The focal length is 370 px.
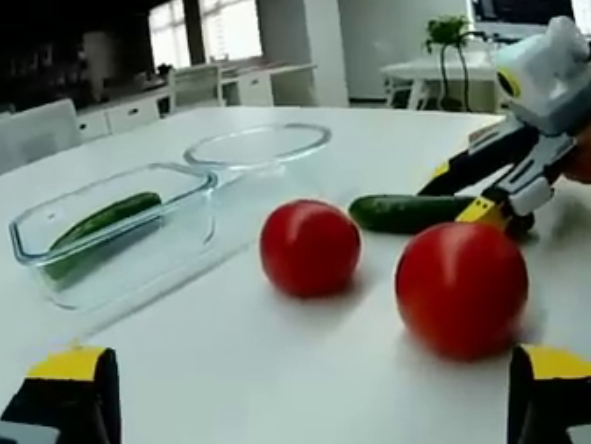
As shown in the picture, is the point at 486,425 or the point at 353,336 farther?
the point at 353,336

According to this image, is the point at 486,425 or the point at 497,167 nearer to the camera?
the point at 486,425

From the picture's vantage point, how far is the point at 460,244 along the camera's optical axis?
0.167 meters

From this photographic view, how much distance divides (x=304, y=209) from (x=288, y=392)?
11.6cm

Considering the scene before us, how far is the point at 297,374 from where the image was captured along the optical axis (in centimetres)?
19.3

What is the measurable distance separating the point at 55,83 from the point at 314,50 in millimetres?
2945

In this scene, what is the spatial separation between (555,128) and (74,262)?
0.378 metres

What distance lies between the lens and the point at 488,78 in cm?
176.7

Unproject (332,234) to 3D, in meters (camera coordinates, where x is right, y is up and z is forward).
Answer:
(0.023, -0.008, 0.235)

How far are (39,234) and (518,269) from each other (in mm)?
376

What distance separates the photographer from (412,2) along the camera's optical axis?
394.5 centimetres

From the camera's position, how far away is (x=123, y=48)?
3671 mm

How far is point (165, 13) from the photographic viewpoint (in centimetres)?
408.1

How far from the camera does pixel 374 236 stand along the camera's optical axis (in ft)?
1.039

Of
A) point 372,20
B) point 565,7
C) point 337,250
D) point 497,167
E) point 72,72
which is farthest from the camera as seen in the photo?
point 372,20

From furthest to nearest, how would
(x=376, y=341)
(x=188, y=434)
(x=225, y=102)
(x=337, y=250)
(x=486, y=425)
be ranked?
(x=225, y=102) > (x=337, y=250) > (x=376, y=341) > (x=188, y=434) > (x=486, y=425)

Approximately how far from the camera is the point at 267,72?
3.149 metres

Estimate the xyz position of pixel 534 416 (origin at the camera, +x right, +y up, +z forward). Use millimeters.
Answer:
(53, -47, 64)

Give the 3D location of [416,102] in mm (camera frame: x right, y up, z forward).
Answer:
(746, 722, 2117)

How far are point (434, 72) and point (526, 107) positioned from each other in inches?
79.07

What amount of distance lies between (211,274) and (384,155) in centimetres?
32.4

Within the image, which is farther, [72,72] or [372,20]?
[372,20]

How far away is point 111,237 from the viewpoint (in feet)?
0.845
